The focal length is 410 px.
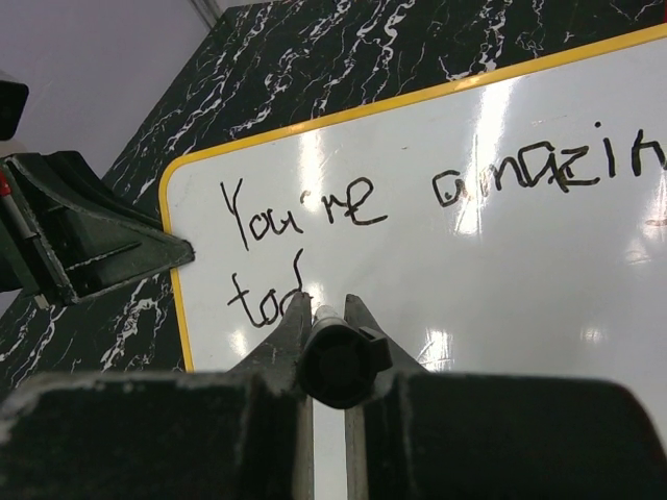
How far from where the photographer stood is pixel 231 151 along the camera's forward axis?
25.7 centimetres

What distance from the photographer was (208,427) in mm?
34

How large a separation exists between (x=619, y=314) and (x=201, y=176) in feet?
0.81

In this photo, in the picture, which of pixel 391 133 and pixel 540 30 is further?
pixel 540 30

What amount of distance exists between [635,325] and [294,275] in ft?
0.57

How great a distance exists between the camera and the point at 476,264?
208mm

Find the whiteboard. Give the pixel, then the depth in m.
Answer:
(500, 260), 0.204 m

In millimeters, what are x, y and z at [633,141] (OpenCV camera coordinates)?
(132, -51, 180)

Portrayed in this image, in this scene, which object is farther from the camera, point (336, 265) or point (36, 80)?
point (36, 80)

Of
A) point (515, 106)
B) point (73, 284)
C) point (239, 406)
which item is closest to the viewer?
point (239, 406)

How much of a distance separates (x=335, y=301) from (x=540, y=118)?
5.61 inches

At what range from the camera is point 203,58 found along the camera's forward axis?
69.6 cm

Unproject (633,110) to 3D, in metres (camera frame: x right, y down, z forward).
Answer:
(0.131, -0.064, 0.179)

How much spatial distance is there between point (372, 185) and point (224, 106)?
455 millimetres

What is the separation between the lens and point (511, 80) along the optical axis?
7.72 inches

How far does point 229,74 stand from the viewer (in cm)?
64.0

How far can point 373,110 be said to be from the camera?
0.22 metres

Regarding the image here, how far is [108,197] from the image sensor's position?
11.34 inches
